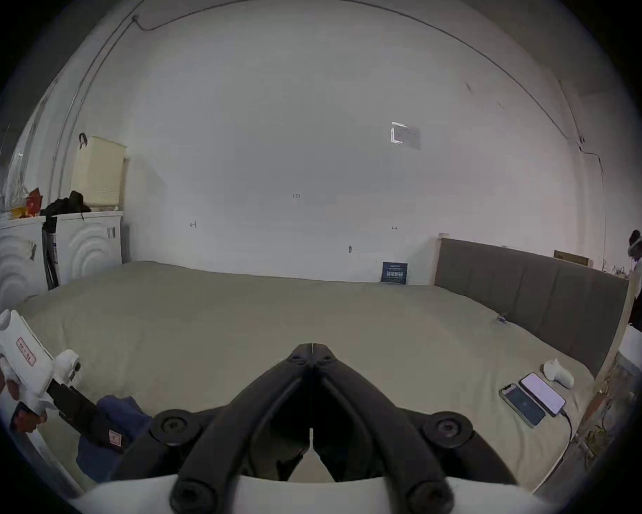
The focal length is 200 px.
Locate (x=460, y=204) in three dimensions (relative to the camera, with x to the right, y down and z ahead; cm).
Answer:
(101.3, -37.9, 119.3)

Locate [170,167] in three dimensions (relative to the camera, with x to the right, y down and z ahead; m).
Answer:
(-0.993, -0.600, 0.986)

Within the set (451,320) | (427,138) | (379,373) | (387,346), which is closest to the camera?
(379,373)

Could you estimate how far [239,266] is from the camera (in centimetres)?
112.7

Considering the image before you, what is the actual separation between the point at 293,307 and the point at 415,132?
1.331m

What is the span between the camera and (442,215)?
3.916 feet

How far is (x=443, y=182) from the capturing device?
115.9cm

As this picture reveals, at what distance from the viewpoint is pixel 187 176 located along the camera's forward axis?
1011mm

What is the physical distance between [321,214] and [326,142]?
44.3 centimetres

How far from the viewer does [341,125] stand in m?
1.051

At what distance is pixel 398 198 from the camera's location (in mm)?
1152

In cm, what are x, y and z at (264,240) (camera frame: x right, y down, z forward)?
(-32.6, -9.8, 111.8)

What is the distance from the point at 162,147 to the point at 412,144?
1.716 m

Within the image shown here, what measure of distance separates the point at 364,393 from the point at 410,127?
1.504 meters

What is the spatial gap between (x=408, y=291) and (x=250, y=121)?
1.361 meters

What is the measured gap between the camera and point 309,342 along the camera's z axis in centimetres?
48.4

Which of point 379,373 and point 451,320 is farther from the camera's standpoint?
point 451,320

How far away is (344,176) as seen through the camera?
1.105 metres

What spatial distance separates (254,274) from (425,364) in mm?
1004

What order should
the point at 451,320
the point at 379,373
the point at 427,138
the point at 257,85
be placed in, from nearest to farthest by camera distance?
the point at 379,373
the point at 451,320
the point at 257,85
the point at 427,138

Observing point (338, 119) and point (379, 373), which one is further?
point (338, 119)

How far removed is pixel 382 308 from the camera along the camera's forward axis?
2.445ft
